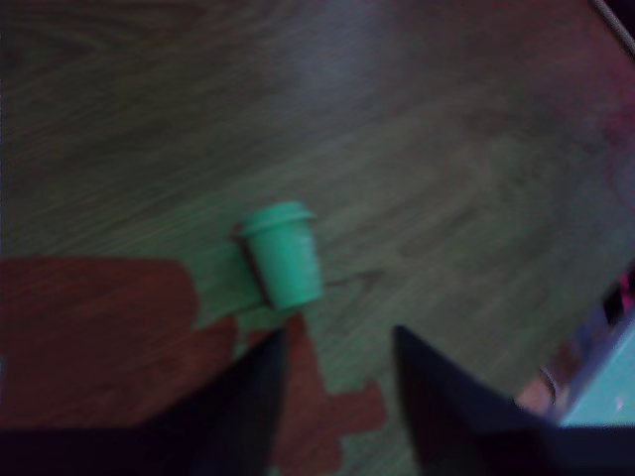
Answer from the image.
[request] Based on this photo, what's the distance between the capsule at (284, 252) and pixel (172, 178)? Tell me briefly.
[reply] Somewhere around 7.4 cm.
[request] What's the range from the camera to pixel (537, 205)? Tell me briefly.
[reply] Somewhere near 30.5 cm.
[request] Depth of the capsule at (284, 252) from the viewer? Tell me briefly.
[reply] About 19.1 cm.
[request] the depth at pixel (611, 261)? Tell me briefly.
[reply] It's roughly 31.0 cm from the lens.
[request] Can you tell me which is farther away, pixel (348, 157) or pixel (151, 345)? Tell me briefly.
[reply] Pixel (348, 157) is further.
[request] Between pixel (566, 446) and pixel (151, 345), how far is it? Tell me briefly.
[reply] Best guess: 16.9 cm.
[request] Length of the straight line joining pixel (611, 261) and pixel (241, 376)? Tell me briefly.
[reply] I'd say 30.5 cm.
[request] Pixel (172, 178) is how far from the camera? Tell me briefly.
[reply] About 22.1 cm.
